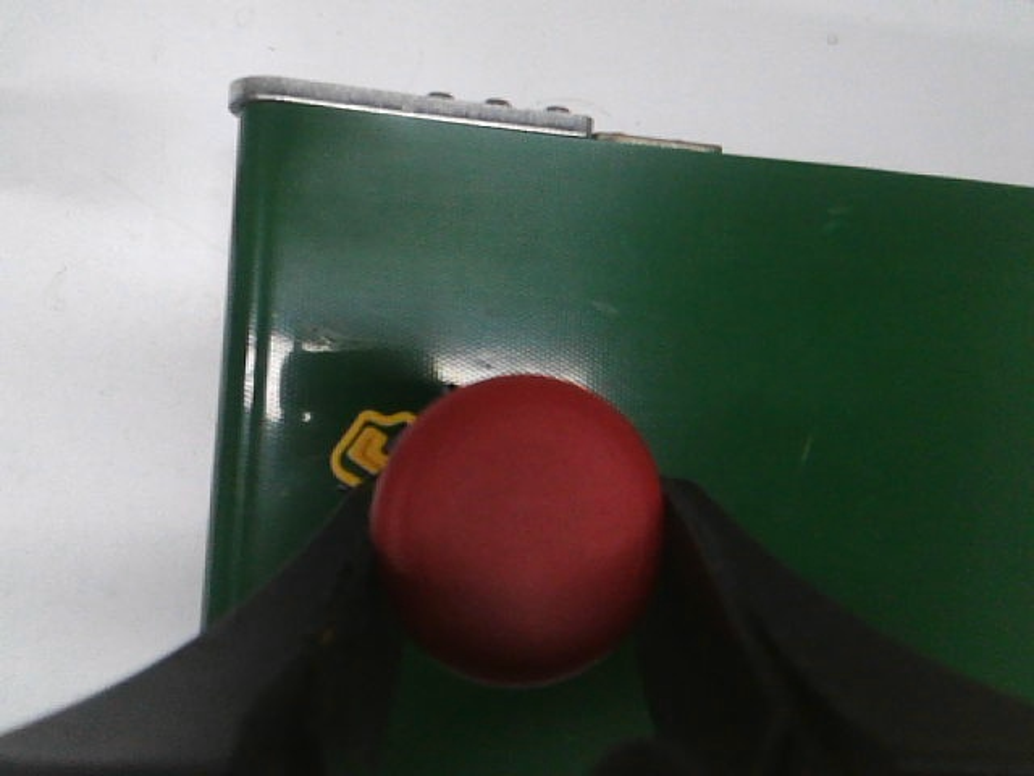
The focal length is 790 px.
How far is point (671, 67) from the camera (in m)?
0.263
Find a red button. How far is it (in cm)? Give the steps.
Location: (519, 508)
Edges: (517, 375), (517, 684)
Size in the image = 684 - 375 = 309 px
Real size ~ 4.1 cm
Depth = focal length * real size / size in the image = 790 * 4.1 / 309 = 10.5 cm
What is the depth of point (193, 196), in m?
0.236
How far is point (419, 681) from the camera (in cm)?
17.4
